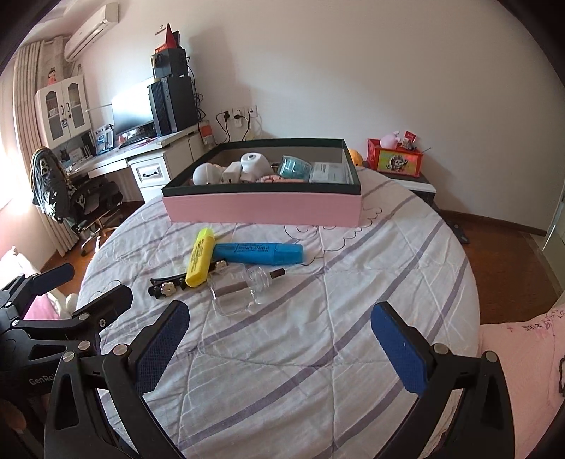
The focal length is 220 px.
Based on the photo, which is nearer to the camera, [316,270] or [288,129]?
[316,270]

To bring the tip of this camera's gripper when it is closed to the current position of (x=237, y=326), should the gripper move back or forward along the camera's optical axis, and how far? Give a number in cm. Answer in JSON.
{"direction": "forward", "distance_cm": 4.7}

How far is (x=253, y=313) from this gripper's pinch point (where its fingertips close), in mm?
68

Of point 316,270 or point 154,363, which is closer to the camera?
point 154,363

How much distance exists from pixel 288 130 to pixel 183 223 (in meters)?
1.26

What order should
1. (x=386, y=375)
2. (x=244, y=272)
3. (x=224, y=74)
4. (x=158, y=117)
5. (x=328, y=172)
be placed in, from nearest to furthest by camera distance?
(x=386, y=375) < (x=244, y=272) < (x=328, y=172) < (x=158, y=117) < (x=224, y=74)

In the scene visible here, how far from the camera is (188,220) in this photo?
31.6cm

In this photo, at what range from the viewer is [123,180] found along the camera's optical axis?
1839 mm

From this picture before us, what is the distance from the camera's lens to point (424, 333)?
0.14 meters

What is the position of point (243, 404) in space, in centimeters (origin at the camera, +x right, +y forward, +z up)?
(-2.5, 12.1, -11.5)

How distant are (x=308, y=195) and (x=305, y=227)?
4.3cm

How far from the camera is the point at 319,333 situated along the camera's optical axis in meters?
0.17

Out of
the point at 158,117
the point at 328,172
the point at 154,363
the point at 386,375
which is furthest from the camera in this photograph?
the point at 158,117

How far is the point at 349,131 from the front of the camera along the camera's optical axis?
1.25 m

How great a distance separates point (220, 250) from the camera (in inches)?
9.50

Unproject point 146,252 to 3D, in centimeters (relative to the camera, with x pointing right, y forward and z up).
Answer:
(-18.3, 26.2, -1.5)

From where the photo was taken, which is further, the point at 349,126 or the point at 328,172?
the point at 349,126

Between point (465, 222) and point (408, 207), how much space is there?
1.78 metres

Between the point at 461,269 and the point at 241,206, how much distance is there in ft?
0.96

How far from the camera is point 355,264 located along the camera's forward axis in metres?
0.22

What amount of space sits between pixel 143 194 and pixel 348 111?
1412 mm

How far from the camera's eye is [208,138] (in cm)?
132.0

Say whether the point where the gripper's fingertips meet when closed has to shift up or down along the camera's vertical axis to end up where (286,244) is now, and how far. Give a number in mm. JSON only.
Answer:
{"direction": "up", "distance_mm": 34}

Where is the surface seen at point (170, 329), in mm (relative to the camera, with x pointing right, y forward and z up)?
(-51, 87, -41)

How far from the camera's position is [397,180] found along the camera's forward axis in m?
1.09

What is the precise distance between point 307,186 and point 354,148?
1295mm

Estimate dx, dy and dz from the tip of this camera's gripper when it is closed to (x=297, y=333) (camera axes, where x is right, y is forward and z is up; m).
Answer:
(0.015, 0.039, -0.038)
